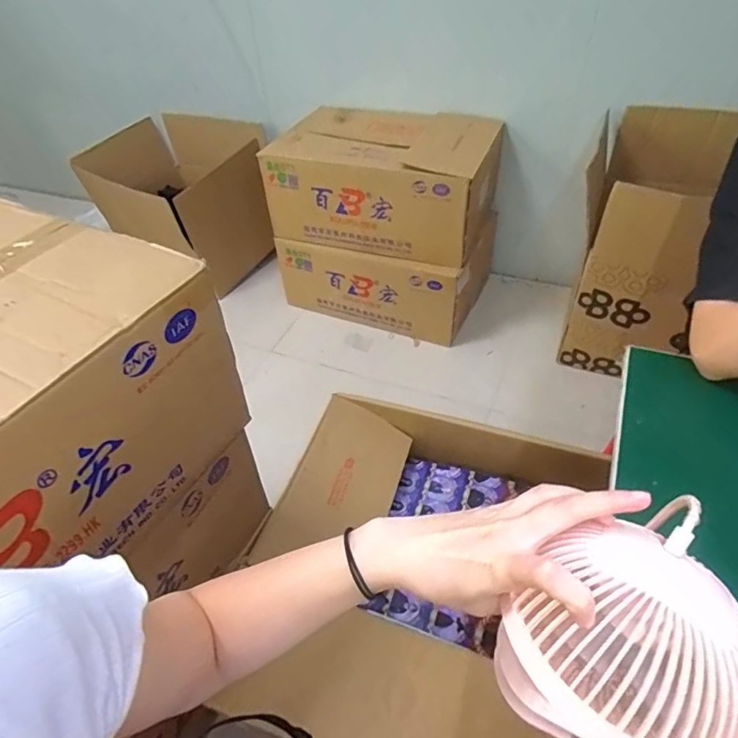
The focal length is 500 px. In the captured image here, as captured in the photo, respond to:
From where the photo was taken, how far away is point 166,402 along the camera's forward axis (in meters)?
0.601

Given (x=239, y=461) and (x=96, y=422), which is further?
(x=239, y=461)

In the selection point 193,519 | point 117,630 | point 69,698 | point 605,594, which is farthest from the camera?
point 193,519

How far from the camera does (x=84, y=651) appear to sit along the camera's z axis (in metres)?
0.208

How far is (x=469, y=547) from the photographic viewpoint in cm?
32.8

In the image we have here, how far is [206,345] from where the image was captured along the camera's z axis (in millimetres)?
633

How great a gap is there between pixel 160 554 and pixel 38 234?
1.507 ft

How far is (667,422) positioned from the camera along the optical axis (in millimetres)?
562

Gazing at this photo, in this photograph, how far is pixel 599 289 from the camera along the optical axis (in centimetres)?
132.4

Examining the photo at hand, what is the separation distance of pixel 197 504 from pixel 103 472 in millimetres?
231

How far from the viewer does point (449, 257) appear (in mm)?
1491

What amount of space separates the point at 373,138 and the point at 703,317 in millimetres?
1362

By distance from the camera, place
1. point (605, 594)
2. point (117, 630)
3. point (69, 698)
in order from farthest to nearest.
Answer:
point (605, 594), point (117, 630), point (69, 698)

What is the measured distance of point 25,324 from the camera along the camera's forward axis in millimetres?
525

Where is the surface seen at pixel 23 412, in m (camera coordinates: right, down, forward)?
(-0.313, 0.040, 0.451)

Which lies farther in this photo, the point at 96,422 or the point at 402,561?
the point at 96,422

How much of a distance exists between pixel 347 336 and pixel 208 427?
3.479 ft

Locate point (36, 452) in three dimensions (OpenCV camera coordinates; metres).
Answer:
(-0.315, 0.079, 0.471)

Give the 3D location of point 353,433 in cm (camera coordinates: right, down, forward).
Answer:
(-3.4, 14.4, 111.7)

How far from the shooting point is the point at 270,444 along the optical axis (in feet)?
5.807

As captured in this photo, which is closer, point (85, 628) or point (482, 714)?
point (85, 628)

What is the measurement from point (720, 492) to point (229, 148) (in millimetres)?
2434

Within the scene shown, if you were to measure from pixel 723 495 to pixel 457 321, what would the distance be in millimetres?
1183
